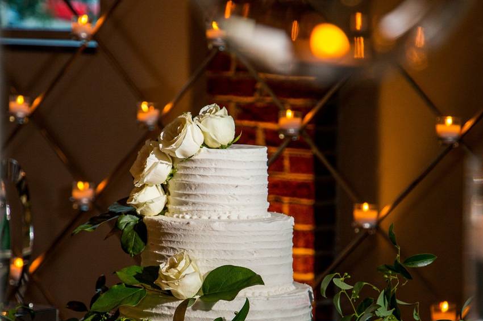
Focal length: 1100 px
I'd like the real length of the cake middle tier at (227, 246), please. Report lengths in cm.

23

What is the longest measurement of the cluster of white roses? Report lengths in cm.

21

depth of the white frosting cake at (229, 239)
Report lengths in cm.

172

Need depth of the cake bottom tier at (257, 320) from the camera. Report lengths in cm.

170

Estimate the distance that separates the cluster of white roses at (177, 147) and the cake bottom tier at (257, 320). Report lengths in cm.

29

